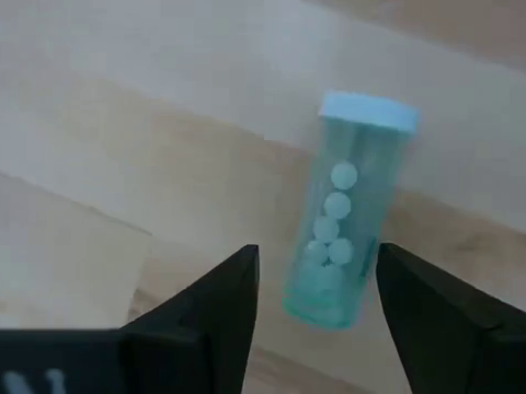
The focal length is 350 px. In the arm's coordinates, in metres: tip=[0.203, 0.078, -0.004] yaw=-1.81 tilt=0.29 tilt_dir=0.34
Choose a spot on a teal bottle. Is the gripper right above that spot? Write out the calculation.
Teal bottle: pixel (349, 213)
Going straight down, the gripper lands at: (321, 256)
Offset right in the image ≈ 0.009 m
Offset up in the image ≈ 0.014 m
Image right, in the arm's axes = (cos(yaw), sin(yaw)) = (cos(-1.81), sin(-1.81)) = (-0.237, -0.972)
Image up, in the arm's axes = (-sin(yaw), cos(yaw)) = (0.972, -0.237)
Move = offset right × image right + offset up × image up = 0.009 × (-0.237, -0.972) + 0.014 × (0.972, -0.237) = (0.011, -0.012) m
New position = tip + move = (0.203, 0.078) + (0.011, -0.012) = (0.214, 0.066) m
Length of the move = √(0.011² + (-0.012)²) = 0.016 m
Lined up (within 0.02 m)? 0.016 < 0.02, so yes
